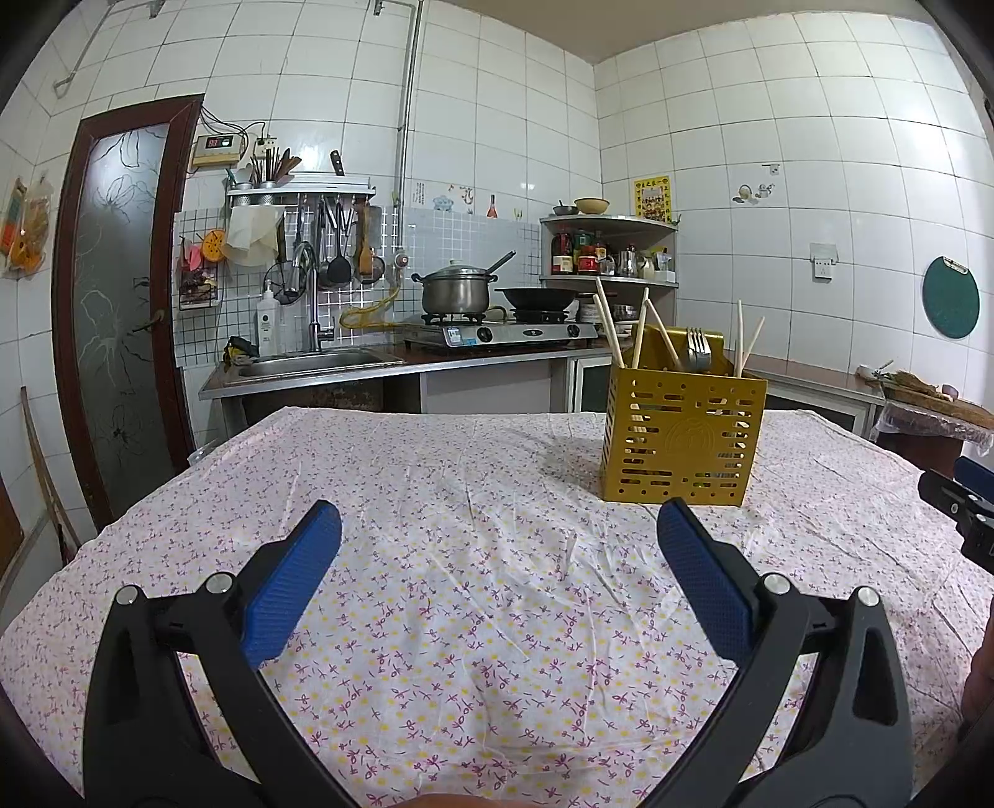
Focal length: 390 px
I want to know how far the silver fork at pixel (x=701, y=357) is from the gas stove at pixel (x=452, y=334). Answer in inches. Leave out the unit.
36.0

